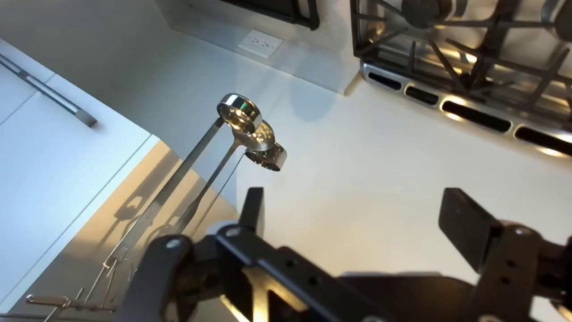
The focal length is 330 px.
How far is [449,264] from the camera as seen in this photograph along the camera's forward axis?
638 millimetres

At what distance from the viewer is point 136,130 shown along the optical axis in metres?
0.527

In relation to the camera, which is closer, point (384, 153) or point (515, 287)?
point (515, 287)

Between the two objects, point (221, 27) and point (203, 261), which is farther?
point (221, 27)

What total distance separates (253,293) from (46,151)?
1.932 ft

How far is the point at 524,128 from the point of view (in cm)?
67.9

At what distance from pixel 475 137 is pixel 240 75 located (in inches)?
26.46

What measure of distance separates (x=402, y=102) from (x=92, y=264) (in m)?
0.748

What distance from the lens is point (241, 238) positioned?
0.112m

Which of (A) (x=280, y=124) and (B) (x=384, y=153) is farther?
(A) (x=280, y=124)

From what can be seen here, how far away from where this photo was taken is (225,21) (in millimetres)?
1141

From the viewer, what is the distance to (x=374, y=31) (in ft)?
2.503

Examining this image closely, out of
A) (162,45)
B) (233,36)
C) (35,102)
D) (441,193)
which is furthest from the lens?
(162,45)

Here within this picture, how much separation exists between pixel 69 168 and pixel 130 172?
0.357 feet

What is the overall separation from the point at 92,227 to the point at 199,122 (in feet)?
1.759

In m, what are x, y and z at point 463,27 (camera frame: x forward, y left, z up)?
(0.620, -0.332, 0.254)

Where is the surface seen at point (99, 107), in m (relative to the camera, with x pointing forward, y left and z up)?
(0.571, 0.327, 0.095)

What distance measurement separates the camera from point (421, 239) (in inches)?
26.44

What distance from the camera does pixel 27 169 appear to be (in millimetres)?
526

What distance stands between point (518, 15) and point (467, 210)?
560mm

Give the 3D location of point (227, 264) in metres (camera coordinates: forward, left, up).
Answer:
(0.110, 0.020, -0.035)

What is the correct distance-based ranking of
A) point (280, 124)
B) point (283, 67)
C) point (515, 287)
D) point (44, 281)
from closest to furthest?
point (515, 287)
point (44, 281)
point (280, 124)
point (283, 67)

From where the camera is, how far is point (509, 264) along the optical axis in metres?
0.091
